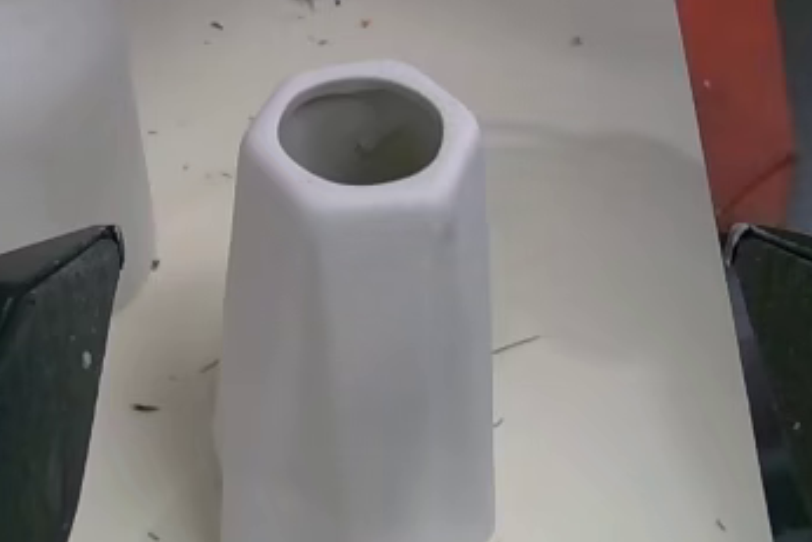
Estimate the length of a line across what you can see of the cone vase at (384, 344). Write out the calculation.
Physical span ≈ 5.4 cm
Edges: (224, 347), (492, 342)
Apparent span = √((492 − 224)² + (347 − 342)²) = 268 px
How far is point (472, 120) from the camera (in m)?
0.17
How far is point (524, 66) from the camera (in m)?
0.40
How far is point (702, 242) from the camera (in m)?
0.33
